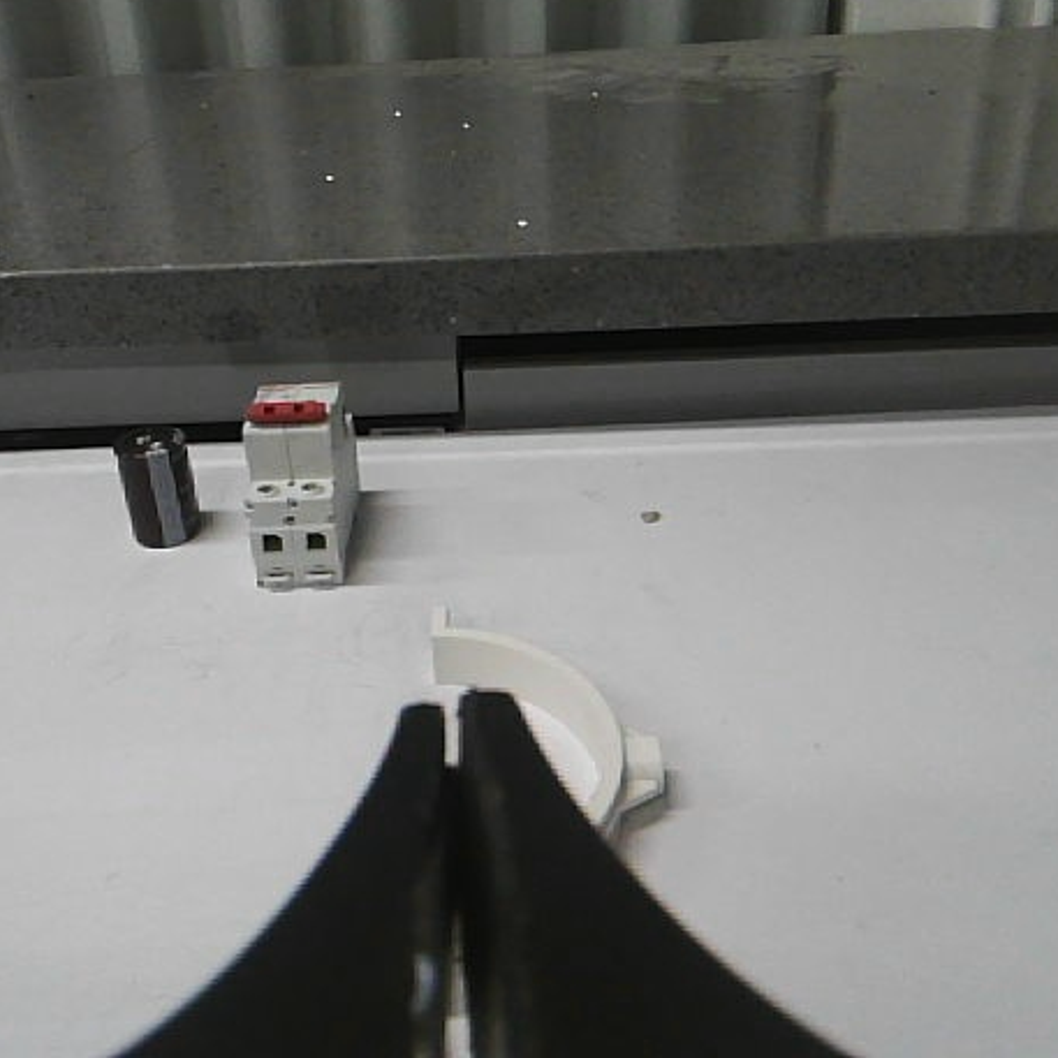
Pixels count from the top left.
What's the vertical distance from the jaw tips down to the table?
Approximately 17.5 cm
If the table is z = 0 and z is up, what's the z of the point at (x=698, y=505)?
Approximately 0.0 cm
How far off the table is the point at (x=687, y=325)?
Approximately 5.8 cm
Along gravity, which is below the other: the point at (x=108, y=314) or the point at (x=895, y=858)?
The point at (x=895, y=858)
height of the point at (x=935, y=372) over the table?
Approximately 2.1 cm
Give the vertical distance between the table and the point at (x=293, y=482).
Approximately 4.3 cm
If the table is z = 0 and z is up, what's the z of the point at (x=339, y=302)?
Approximately 7.7 cm
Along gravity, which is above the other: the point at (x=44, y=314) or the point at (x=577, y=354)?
The point at (x=44, y=314)
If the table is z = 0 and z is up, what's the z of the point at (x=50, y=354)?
Approximately 5.2 cm
